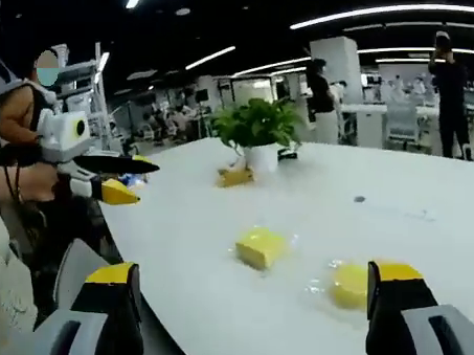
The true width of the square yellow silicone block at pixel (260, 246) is 9 centimeters.
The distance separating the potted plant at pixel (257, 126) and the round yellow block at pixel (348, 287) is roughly 63 centimeters.
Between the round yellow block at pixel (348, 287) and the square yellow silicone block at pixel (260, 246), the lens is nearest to the round yellow block.
